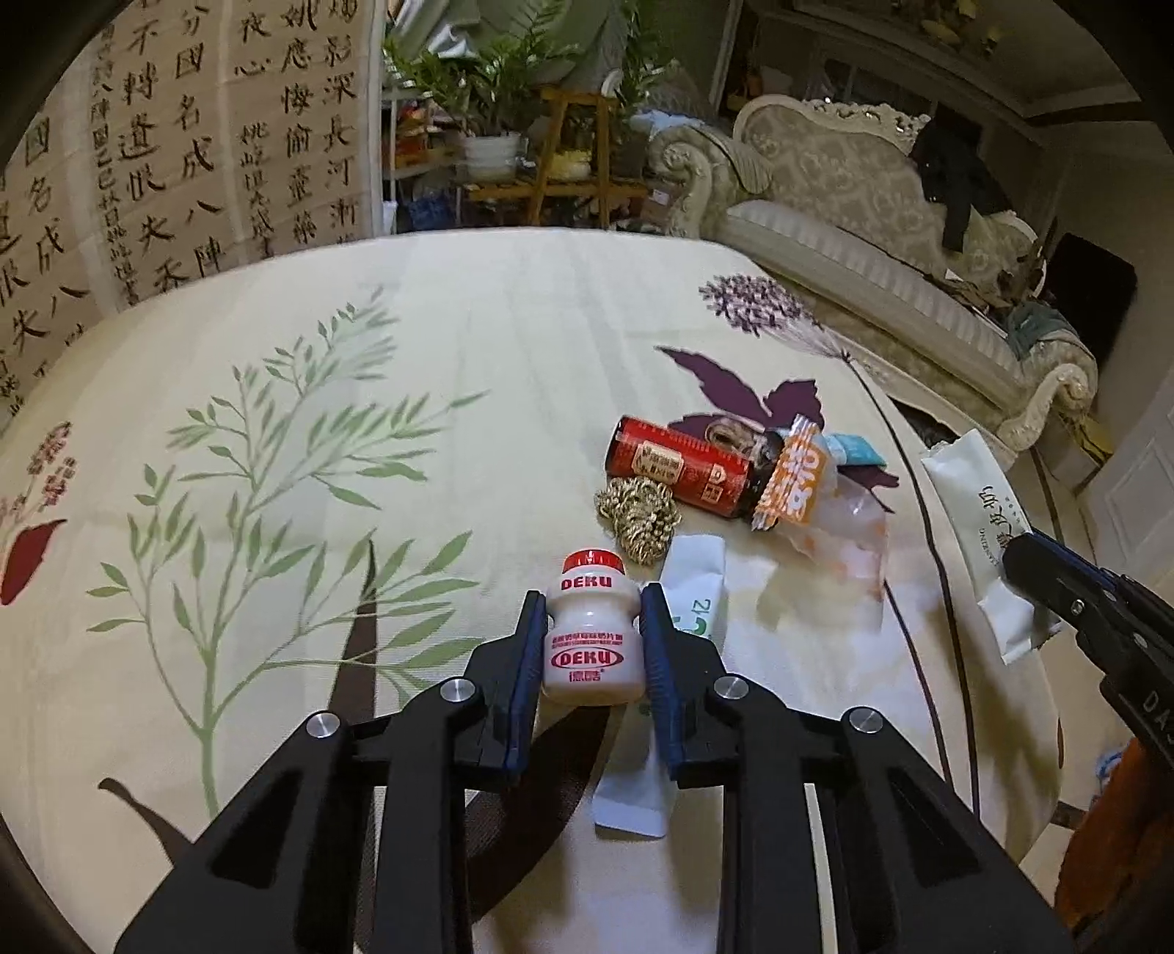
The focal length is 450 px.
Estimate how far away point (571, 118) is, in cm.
88.3
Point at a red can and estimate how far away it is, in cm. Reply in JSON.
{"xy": [711, 478], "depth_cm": 15.7}
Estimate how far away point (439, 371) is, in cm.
20.6
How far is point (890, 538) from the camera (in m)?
0.174
